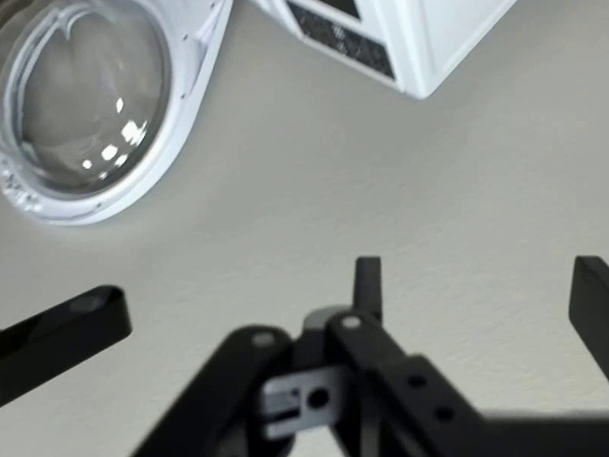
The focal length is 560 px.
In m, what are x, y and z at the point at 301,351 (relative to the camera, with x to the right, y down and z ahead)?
(-0.001, 0.026, 0.121)

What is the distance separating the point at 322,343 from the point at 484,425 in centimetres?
4.7

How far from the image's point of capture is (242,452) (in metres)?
0.099

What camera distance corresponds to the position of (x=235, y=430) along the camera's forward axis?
96 mm

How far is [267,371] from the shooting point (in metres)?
0.109

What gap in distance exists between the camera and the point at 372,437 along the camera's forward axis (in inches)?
4.04

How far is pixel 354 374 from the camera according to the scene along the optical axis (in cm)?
10.7

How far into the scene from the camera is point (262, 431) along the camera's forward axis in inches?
4.56

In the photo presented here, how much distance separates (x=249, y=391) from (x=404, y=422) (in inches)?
1.19

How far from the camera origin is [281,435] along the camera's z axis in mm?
119

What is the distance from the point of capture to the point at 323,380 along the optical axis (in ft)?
0.382

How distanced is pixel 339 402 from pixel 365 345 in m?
0.015

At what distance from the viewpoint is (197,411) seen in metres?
0.097

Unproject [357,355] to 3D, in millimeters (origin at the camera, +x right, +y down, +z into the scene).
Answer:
(10, 25, 109)

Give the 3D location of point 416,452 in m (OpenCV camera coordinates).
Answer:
(0.017, 0.033, 0.082)
